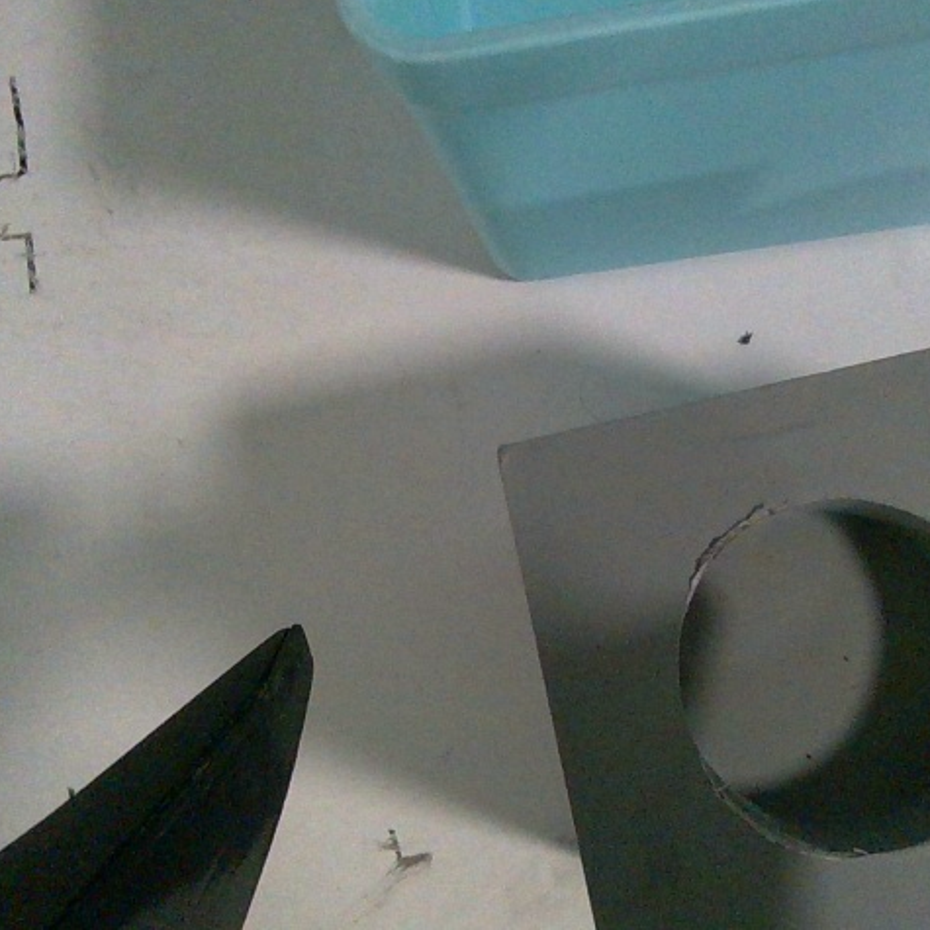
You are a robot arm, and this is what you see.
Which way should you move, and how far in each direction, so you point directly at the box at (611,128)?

0.004 m to the right and 0.053 m up should do it.

